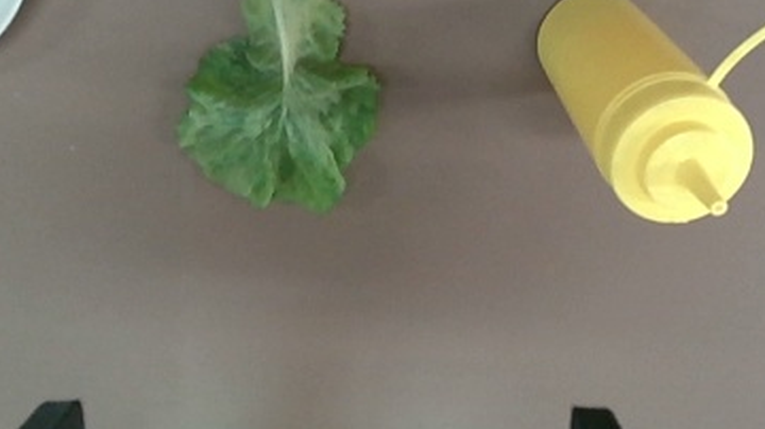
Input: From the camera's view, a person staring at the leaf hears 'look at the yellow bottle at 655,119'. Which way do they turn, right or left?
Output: Right.
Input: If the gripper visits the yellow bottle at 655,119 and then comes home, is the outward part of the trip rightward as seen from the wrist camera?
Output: Yes.
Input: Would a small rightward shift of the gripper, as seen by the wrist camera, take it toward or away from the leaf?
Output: Away from.
